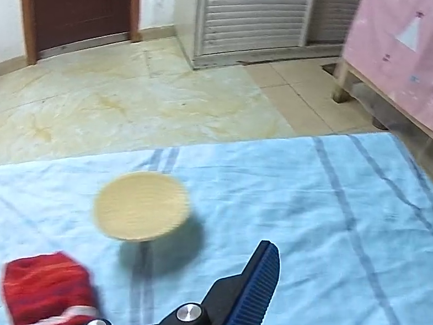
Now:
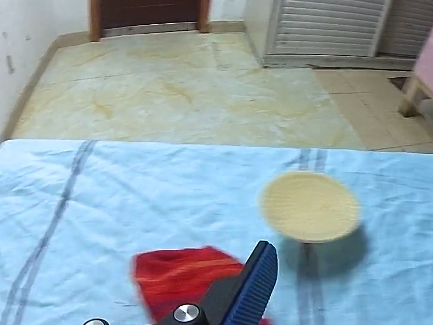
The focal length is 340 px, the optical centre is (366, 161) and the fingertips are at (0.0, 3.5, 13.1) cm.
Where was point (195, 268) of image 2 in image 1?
[41, 272]
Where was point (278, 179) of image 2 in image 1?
[113, 182]
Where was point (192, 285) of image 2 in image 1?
[38, 286]
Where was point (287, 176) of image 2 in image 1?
[119, 178]
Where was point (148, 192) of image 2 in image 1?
[23, 208]
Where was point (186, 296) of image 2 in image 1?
[35, 295]
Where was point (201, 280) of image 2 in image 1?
[45, 282]
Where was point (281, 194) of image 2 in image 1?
[111, 196]
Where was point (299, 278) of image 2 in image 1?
[134, 276]
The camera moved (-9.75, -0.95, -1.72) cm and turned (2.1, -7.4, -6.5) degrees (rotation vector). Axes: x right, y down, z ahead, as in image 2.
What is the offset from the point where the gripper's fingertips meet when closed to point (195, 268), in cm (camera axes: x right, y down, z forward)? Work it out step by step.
Match in image 1: (41, 272)
Lens distortion: too large to triangulate
Depth ≈ 17.3 cm
Right of the camera ≈ -10.0 cm
Down from the camera ≈ 6.3 cm
From the fingertips = (right, down, depth) - fingertips = (-10.0, 6.3, 17.3) - (0.0, 3.5, 13.1) = (-10.0, 2.8, 4.2) cm
Between the fingers? no
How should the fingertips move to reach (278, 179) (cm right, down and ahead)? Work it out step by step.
Match in image 1: (113, 182)
Lens distortion: too large to triangulate
Depth ≈ 23.7 cm
Right of the camera ≈ -6.3 cm
Down from the camera ≈ 1.3 cm
From the fingertips = (right, down, depth) - fingertips = (-6.3, 1.3, 23.7) - (0.0, 3.5, 13.1) = (-6.3, -2.2, 10.6) cm
Between the fingers? no
